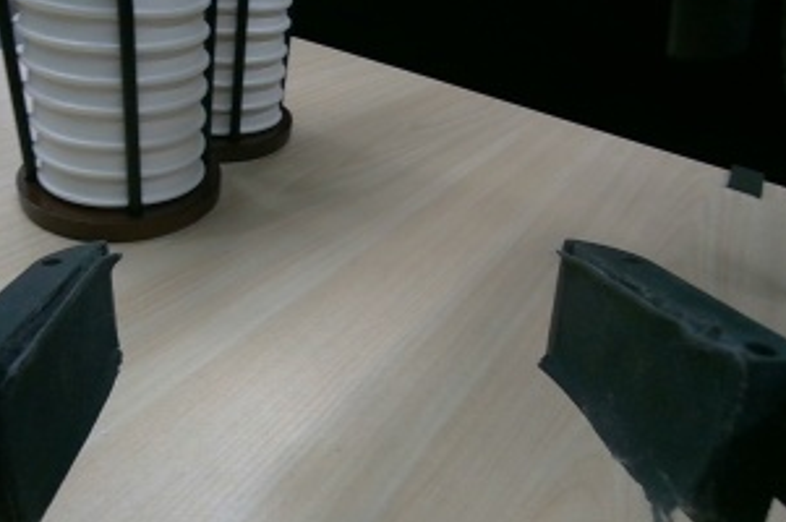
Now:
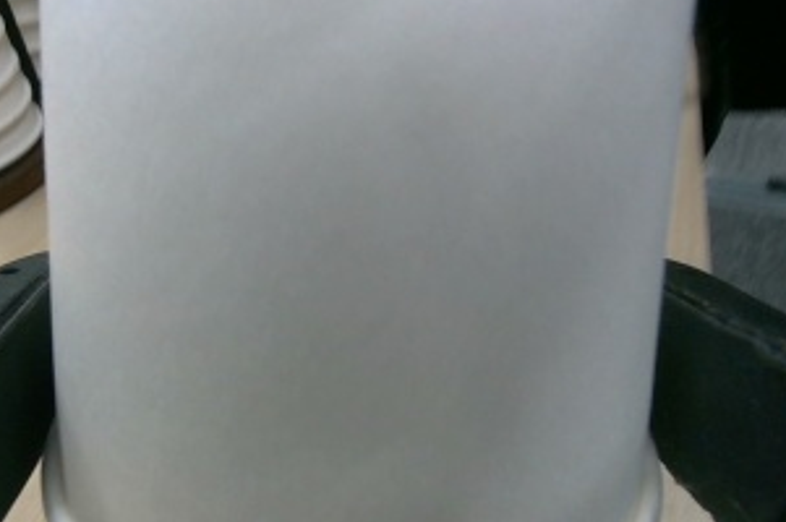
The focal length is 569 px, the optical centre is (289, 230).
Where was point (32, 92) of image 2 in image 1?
[206, 146]
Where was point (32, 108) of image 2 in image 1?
[200, 158]
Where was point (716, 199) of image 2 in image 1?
hidden
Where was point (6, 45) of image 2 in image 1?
[204, 102]
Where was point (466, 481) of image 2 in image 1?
out of view
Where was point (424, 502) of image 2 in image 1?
out of view
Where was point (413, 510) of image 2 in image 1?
out of view
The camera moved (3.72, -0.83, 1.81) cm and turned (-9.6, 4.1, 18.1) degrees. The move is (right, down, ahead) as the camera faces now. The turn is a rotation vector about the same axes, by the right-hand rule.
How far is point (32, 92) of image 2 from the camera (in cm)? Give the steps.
Match in image 1: (206, 146)
Lens distortion: small
With the camera's turn undone = (206, 146) rotated by (9.6, -4.1, -18.1) degrees = (122, 83)
Disparity in x = 122 - 32 = 90 px
Pixels from centre = 122 - 289 = -167 px
Depth = (focal length * move right - pixels from centre * move ahead) / disparity = (569 * 3.72 - (-167) * 1.81) / 90 = (2116.68 - (-302.27)) / 90 = 2418.95 / 90 = 26.9 cm
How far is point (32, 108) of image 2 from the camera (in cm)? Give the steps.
Match in image 1: (200, 158)
Lens distortion: small
With the camera's turn undone = (200, 158) rotated by (9.6, -4.1, -18.1) degrees = (120, 98)
Disparity in x = 120 - 32 = 88 px
Pixels from centre = 120 - 289 = -169 px
Depth = (focal length * move right - pixels from centre * move ahead) / disparity = (569 * 3.72 - (-169) * 1.81) / 88 = (2116.68 - (-305.89)) / 88 = 2422.57 / 88 = 27.5 cm
